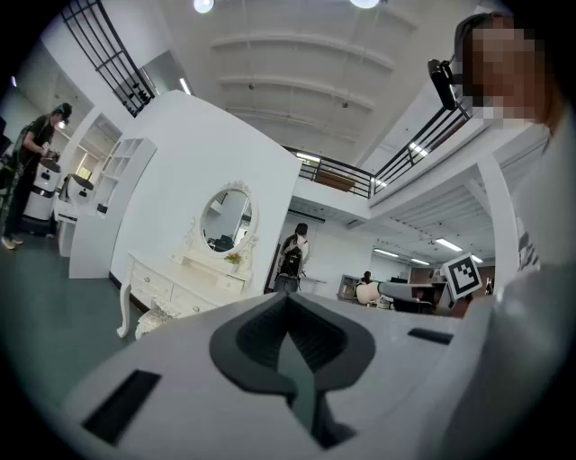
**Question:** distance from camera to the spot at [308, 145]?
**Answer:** I'd say 214.1 in.

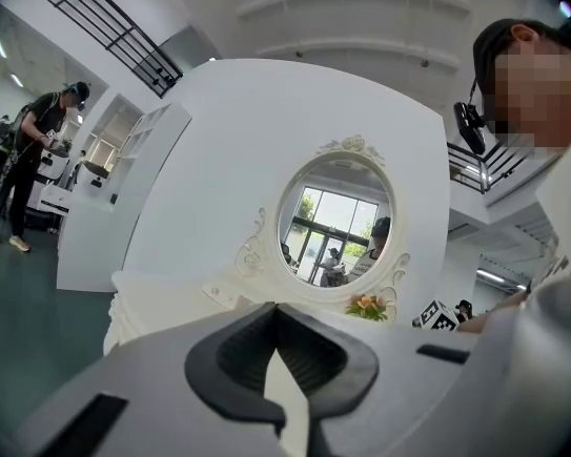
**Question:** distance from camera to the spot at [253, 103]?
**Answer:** I'd say 39.2 in.

